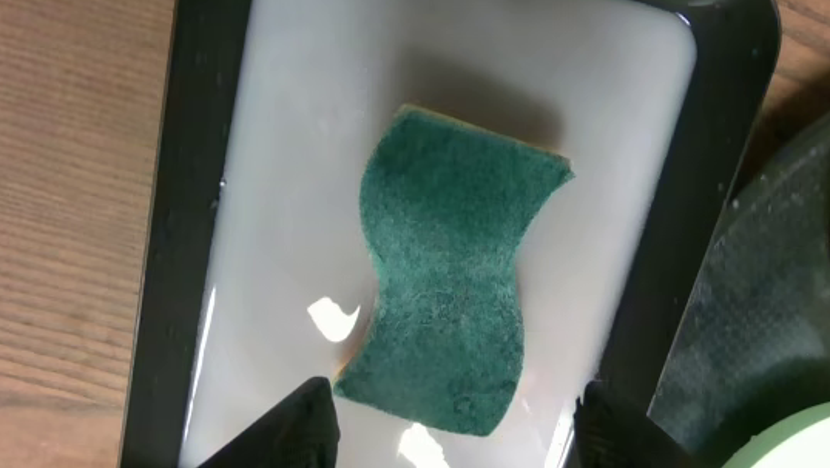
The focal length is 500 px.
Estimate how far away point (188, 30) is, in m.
0.152
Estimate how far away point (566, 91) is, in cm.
19.7
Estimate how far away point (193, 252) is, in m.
0.188
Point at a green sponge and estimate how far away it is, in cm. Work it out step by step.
Location: (458, 186)
Edge pixels: (404, 418), (479, 129)
Apparent span = sqrt((479 - 404)^2 + (418 - 129)^2) = 299 px
True span: about 11.1 cm
Distance from the camera = focal length * true span / apparent span = 500 * 11.1 / 299 = 18.6 cm
